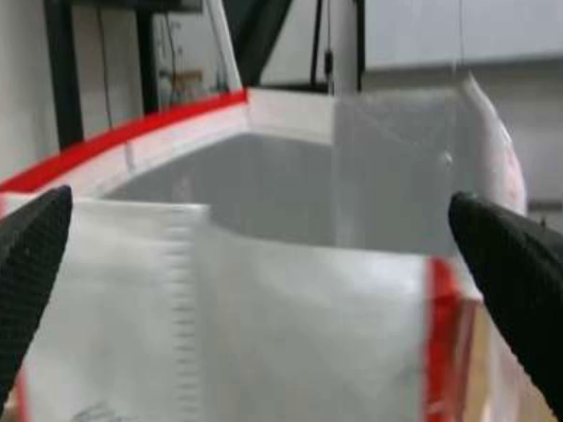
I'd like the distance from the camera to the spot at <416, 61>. 2355 millimeters
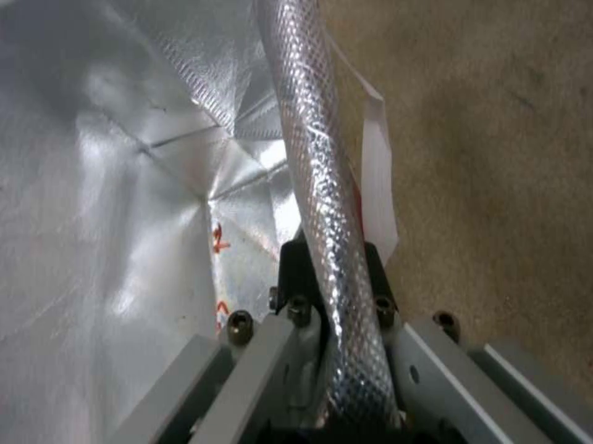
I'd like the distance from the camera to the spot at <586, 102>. 521 millimeters
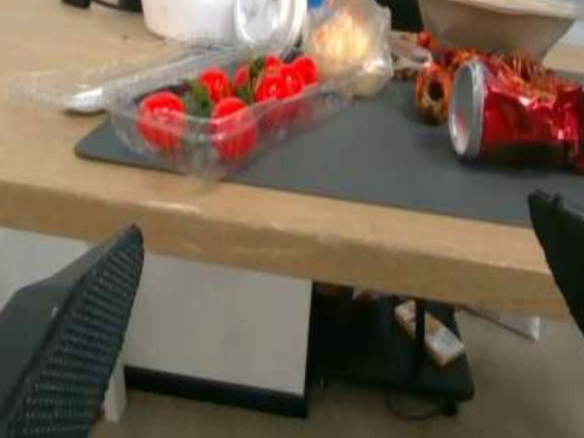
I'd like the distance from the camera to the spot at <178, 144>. 252 millimeters
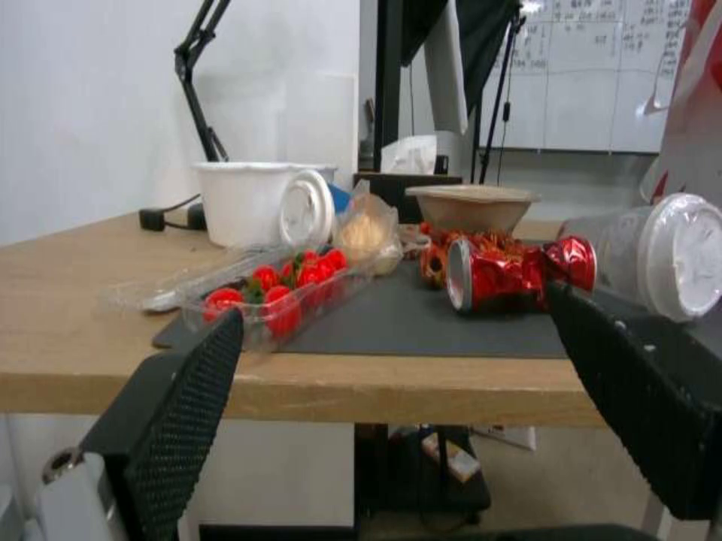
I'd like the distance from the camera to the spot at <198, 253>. 500 millimeters
